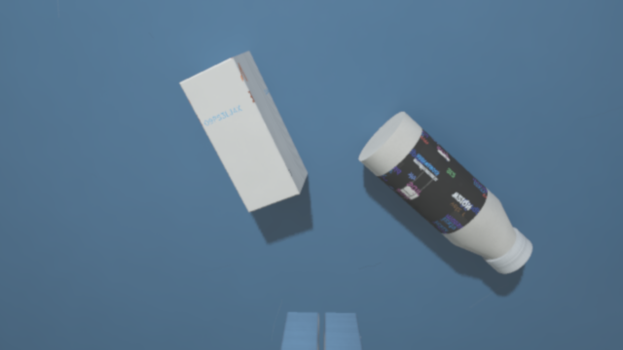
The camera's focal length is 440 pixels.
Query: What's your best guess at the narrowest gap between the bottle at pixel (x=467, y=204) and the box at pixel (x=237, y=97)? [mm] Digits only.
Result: 42
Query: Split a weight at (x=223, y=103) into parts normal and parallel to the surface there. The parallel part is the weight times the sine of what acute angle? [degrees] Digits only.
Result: 0
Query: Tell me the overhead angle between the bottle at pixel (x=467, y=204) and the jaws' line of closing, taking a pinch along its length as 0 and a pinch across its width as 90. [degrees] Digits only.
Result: 41
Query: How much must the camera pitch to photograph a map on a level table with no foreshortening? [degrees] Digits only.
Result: 23
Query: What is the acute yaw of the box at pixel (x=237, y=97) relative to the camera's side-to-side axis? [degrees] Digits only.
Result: 66
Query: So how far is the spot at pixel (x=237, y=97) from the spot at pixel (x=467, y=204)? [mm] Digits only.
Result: 157
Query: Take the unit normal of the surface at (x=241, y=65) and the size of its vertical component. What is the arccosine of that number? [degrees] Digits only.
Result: 89
